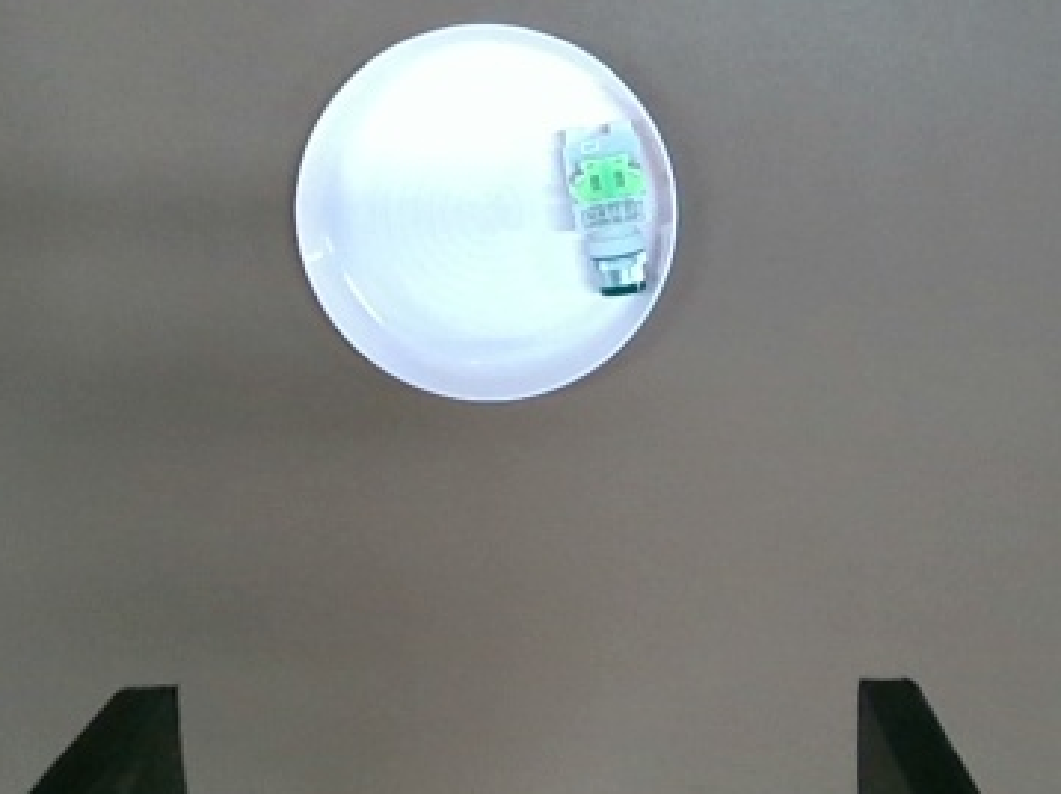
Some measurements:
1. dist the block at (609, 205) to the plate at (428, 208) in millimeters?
93 mm
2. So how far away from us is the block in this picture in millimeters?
543 mm
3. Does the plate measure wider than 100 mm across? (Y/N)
Y
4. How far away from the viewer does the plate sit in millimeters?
568 mm
